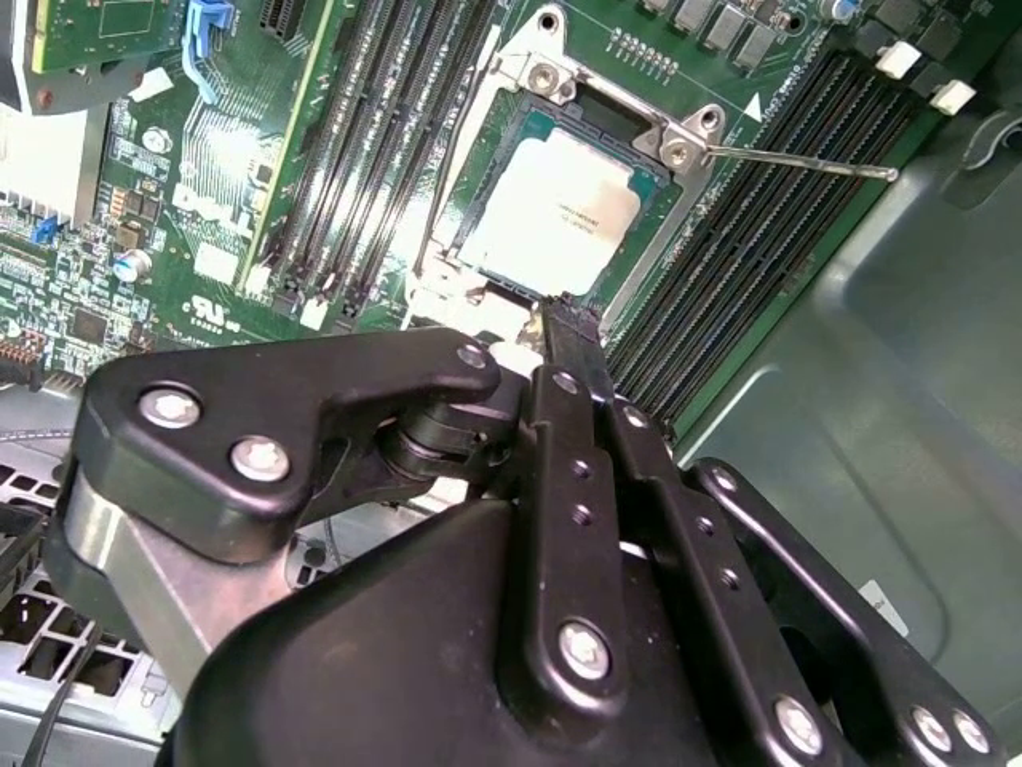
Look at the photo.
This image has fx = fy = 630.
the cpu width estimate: 0.043 meters.
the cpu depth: 0.197 meters.
